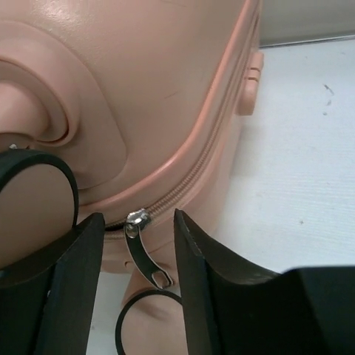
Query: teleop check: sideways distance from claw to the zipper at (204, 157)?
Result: Right by 4.1 centimeters
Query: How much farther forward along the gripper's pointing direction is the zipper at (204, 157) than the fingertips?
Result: 4.6 centimeters
